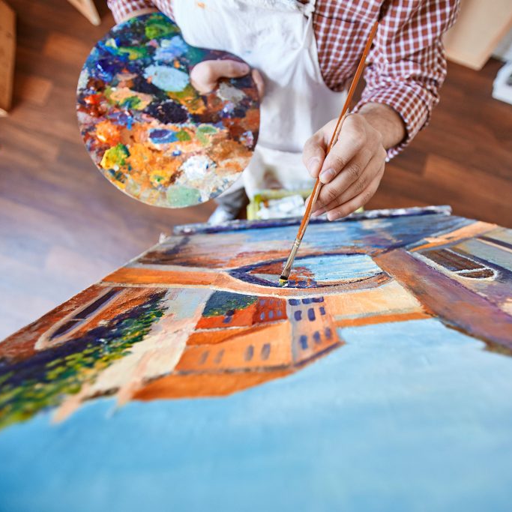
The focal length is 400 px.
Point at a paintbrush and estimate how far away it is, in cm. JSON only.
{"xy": [332, 140], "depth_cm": 42.6}
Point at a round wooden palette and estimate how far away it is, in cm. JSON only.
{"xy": [164, 116], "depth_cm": 55.3}
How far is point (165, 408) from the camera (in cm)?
26.1
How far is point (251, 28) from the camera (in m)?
0.543
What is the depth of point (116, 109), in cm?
54.7
